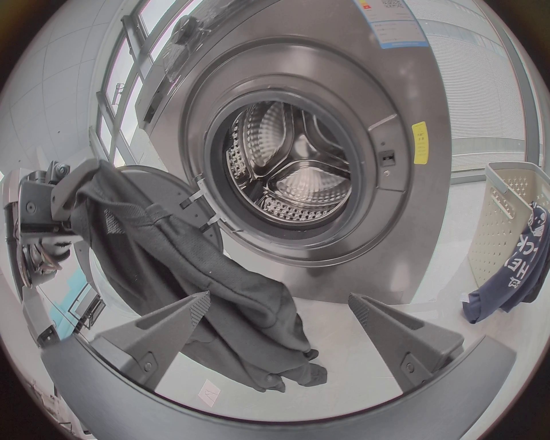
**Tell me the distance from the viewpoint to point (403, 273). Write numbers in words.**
twenty-six centimetres

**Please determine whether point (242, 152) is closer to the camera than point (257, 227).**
nope

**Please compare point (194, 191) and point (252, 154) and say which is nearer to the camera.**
point (194, 191)

